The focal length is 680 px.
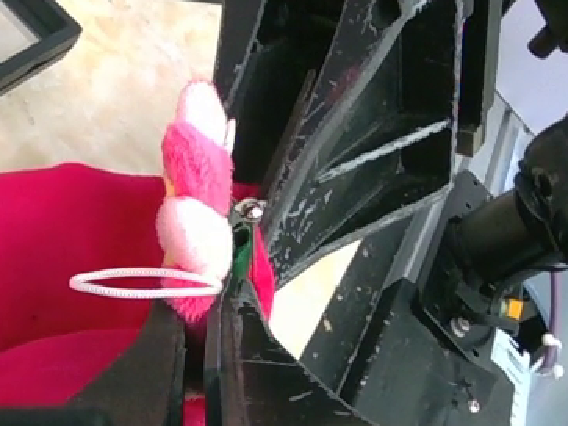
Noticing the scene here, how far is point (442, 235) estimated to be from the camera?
51.6cm

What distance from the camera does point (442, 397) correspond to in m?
0.427

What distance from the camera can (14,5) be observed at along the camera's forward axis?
1.105 feet

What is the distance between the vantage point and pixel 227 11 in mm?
199

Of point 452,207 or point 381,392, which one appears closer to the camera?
point 381,392

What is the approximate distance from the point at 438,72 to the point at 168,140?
9.9cm

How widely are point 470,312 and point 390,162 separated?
29.4cm

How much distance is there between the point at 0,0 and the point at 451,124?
0.822ft

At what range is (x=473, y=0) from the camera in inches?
7.74

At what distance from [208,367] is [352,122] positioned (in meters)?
0.102

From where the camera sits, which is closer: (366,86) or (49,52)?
(366,86)

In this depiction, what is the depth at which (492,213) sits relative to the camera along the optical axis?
501 mm

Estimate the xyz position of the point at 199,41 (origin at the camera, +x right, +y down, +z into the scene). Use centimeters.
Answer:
(-5.7, -11.3, 44.3)

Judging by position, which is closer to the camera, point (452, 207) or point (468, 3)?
point (468, 3)

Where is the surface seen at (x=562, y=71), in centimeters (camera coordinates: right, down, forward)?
(29.2, -15.0, 74.8)

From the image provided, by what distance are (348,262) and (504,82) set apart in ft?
1.408

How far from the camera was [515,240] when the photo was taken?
48.6 centimetres

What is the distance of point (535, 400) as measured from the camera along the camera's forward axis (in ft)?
1.643

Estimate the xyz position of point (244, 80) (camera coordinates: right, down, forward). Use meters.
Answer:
(-0.012, -0.038, 0.196)

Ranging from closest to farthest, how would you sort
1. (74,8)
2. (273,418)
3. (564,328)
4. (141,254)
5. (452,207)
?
(273,418), (141,254), (74,8), (452,207), (564,328)

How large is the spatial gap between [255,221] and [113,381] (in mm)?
77

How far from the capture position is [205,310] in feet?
0.397

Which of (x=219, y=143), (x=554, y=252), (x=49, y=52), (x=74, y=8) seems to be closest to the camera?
(x=219, y=143)
